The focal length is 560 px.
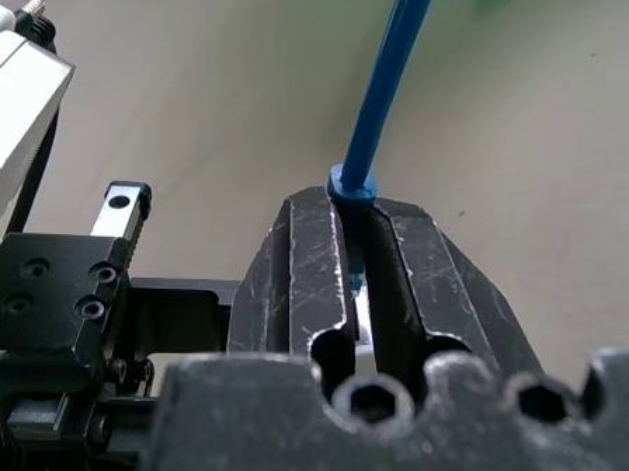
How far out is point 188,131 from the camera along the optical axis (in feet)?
0.89

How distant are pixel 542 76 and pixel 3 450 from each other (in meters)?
0.18

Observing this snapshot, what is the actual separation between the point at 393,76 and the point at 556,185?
9.6 centimetres

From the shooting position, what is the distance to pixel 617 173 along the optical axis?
0.15 m

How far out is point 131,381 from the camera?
0.450 ft

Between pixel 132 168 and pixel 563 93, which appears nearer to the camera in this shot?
pixel 563 93

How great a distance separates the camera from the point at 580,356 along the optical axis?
132 millimetres

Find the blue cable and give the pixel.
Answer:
[406,31]

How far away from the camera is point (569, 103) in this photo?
0.537ft

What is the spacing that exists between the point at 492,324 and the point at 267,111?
0.19 meters

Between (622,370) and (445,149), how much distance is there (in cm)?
13.8

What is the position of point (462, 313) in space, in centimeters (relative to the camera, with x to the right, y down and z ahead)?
(1.8, 0.9, 6.8)

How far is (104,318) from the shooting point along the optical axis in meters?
0.12

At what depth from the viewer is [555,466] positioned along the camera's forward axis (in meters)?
0.04

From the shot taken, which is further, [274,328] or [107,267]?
[107,267]

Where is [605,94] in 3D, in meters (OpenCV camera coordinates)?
(0.085, -0.041, 0.159)

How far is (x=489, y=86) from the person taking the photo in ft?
0.60

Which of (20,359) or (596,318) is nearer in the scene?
(20,359)
